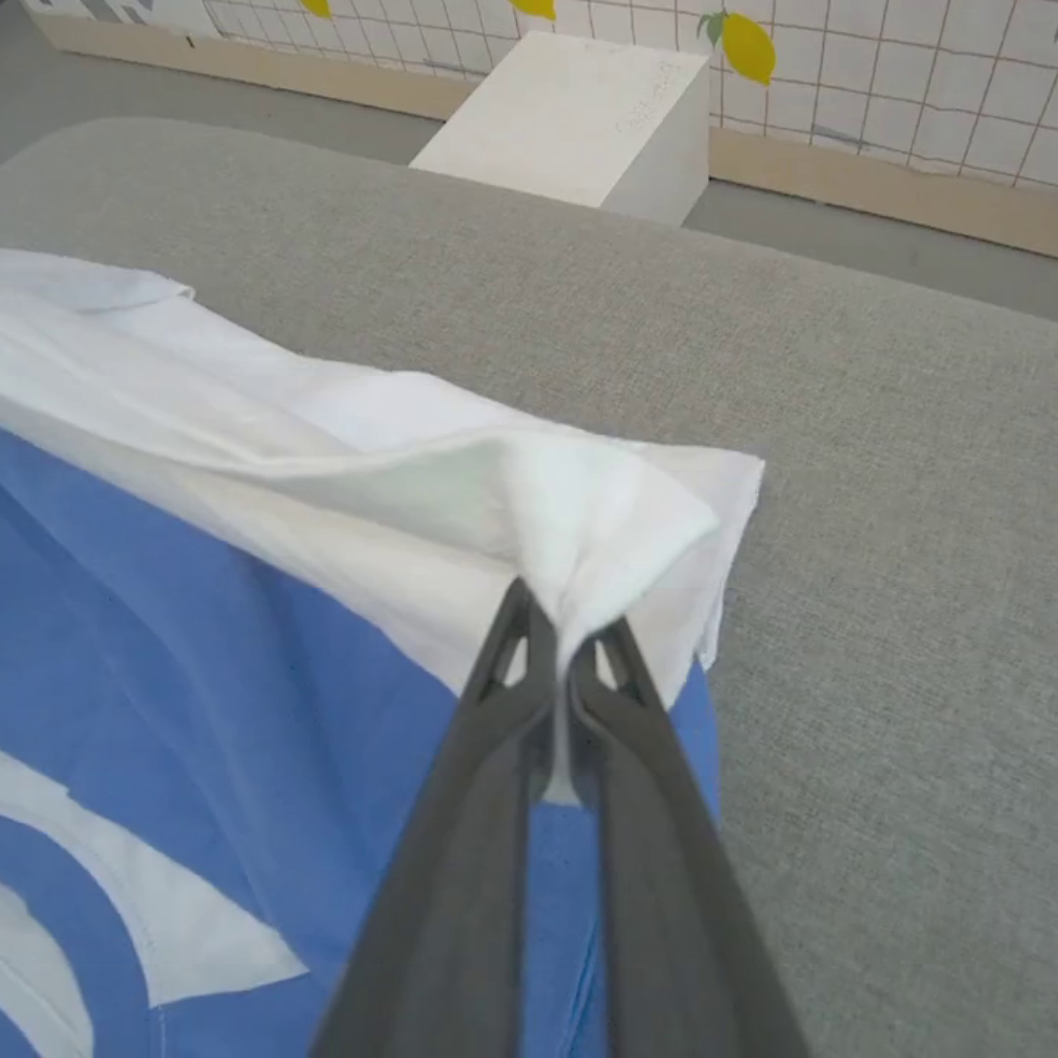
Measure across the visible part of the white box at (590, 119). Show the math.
Actual size ≈ 26.3 cm
Edges: (470, 94), (707, 145)
Size in pixels = sqrt((707 - 470)^2 + (145 - 94)^2) = 242 px
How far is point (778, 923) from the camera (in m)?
0.179
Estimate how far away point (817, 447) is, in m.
0.246
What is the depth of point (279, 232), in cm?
36.4
